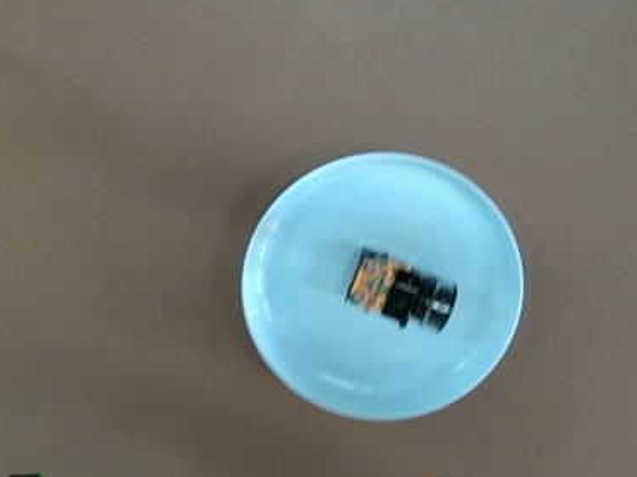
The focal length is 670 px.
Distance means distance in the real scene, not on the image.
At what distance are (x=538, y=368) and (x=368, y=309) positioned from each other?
0.126m

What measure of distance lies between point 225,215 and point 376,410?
0.170 metres

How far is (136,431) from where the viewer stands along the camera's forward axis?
1.620ft

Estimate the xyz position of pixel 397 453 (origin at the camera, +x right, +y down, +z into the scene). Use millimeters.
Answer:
(57, 158, 486)

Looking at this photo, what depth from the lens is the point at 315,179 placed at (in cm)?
43.0

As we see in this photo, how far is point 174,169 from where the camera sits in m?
0.447

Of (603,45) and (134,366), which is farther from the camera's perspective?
(134,366)

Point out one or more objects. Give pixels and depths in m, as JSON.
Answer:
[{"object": "switch", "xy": [397, 289], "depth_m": 0.424}]

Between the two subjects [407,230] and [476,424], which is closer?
[407,230]

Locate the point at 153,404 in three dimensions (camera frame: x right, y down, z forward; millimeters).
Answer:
(-123, 124, 488)

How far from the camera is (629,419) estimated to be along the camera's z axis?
1.544 ft

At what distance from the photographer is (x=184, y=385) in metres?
0.483

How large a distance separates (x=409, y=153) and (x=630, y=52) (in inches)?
5.76

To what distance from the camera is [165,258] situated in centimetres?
46.2

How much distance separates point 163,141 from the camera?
443 millimetres

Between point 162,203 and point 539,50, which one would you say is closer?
point 539,50

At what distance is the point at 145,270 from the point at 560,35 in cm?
31.2

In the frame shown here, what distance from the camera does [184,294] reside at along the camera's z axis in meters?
0.467
